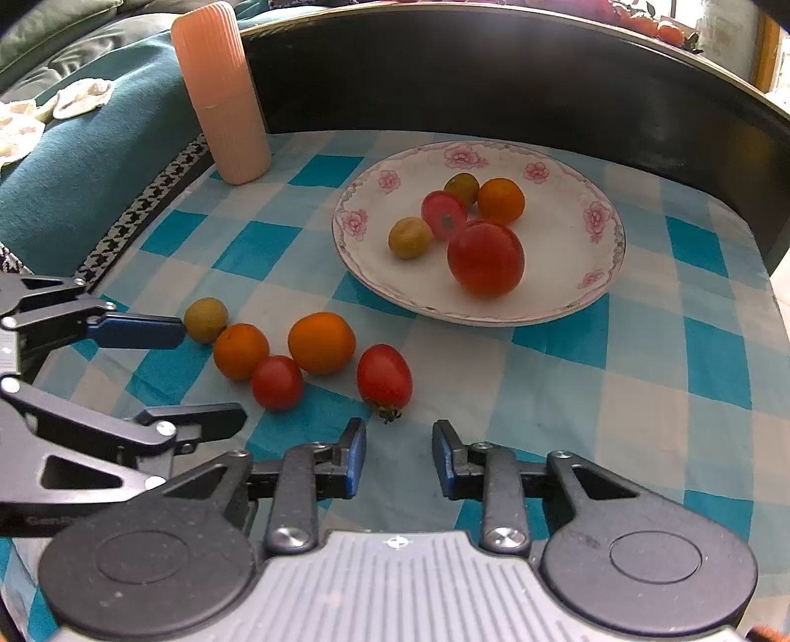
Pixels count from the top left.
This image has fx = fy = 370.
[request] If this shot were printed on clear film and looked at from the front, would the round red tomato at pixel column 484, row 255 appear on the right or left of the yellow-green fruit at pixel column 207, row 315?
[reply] Right
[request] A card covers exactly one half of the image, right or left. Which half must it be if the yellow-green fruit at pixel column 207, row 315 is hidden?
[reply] Left
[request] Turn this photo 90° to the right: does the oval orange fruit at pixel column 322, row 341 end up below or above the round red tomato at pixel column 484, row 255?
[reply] Above
